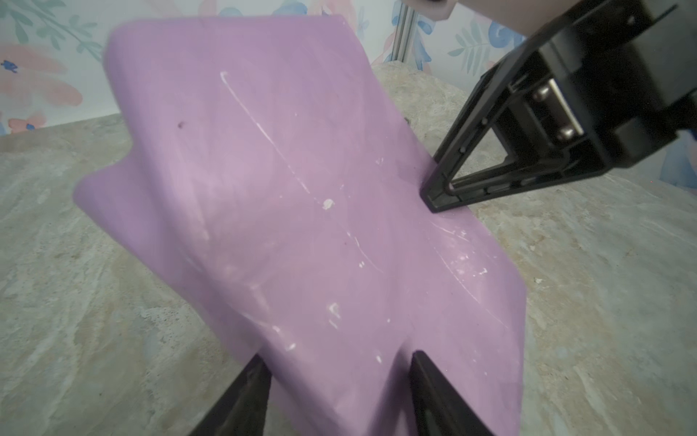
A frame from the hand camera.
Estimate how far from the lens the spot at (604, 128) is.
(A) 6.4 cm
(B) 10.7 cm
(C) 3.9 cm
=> B
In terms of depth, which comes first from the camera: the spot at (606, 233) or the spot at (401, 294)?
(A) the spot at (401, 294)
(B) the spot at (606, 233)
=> A
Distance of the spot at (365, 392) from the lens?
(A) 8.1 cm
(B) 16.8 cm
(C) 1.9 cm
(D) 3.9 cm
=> A
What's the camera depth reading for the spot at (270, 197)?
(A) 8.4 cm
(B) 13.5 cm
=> A
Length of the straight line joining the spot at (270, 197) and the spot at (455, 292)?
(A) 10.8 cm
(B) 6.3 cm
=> A
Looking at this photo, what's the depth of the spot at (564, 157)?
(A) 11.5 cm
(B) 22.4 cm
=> A
